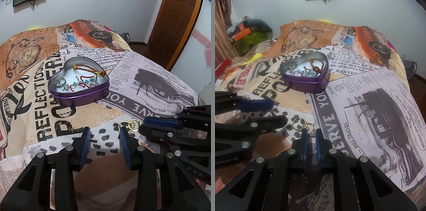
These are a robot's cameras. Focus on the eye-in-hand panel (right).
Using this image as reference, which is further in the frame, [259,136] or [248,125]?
[259,136]

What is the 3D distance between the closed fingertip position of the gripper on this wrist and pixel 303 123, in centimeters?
1.9

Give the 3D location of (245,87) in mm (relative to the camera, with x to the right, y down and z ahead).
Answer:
(-197, -49, 210)

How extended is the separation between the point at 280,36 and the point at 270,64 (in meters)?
0.429

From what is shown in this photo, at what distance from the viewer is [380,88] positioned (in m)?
0.168

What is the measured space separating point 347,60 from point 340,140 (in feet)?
0.633

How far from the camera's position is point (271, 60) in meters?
0.282

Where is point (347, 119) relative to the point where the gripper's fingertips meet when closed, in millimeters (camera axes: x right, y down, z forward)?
(50, -19, 8)

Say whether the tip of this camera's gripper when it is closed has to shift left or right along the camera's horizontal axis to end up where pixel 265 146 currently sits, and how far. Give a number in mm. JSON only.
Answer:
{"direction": "left", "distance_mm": 56}

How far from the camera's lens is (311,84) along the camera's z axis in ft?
0.525

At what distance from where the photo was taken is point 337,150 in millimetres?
78

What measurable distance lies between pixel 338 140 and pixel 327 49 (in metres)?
0.328

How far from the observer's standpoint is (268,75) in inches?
8.08

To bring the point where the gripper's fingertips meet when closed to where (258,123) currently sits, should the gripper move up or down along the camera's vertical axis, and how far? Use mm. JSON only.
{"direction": "up", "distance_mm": 20}

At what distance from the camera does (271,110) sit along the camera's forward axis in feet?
0.499

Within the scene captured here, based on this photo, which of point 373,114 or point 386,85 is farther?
point 386,85

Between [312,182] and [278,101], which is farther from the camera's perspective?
[278,101]

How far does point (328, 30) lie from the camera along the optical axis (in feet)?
1.531

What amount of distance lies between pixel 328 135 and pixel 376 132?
0.221 feet

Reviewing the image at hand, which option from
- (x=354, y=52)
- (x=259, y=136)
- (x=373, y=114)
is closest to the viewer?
(x=259, y=136)

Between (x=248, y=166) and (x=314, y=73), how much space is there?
0.156 meters

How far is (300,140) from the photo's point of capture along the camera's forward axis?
3.61 inches

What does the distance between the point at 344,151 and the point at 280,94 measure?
146 millimetres

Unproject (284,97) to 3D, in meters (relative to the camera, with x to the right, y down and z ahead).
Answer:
(-0.064, -0.014, 0.173)

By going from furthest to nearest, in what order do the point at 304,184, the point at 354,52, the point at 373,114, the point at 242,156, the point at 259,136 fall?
the point at 354,52 > the point at 373,114 > the point at 259,136 > the point at 304,184 > the point at 242,156

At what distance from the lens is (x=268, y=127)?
3.72 inches

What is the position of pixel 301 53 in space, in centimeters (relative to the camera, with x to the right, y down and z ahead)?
(-4.9, -14.5, 24.7)
